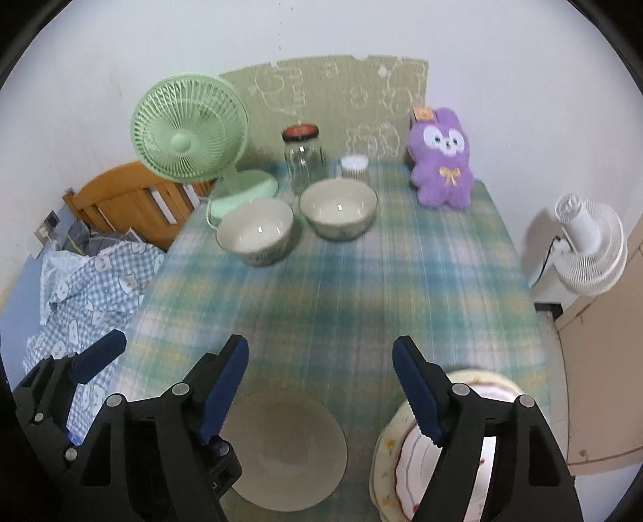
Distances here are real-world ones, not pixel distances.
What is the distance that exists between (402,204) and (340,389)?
0.36 metres

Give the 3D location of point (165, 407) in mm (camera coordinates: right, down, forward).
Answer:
(-51, 44, 62)

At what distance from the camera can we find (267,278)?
391 millimetres

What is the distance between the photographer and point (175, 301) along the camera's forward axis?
1.254 ft

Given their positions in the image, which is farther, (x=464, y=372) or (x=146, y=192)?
(x=146, y=192)

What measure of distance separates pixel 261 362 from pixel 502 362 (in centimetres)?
33.6

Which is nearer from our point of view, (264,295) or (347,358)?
(347,358)

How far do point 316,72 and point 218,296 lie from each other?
48.5 cm

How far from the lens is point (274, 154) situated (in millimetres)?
576

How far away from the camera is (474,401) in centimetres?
6.2

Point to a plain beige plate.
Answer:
(289, 453)

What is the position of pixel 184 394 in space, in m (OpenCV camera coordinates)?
(-0.047, 0.041, 0.069)

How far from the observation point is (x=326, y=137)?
522 mm

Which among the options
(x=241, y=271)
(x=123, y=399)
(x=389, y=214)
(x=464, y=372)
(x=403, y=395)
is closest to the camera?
(x=123, y=399)

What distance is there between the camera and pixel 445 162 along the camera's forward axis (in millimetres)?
394

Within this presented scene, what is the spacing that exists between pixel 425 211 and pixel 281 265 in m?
0.30

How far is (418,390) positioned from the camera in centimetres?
7.9

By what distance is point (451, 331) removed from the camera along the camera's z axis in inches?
11.86
